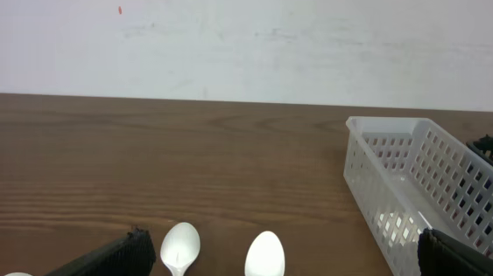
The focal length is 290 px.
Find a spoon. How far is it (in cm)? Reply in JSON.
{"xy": [179, 251], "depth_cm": 27.6}
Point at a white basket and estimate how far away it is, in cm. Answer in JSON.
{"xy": [423, 183], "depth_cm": 40.3}
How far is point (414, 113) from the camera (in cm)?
64.9
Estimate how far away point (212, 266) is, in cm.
27.5
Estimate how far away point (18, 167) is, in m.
0.370
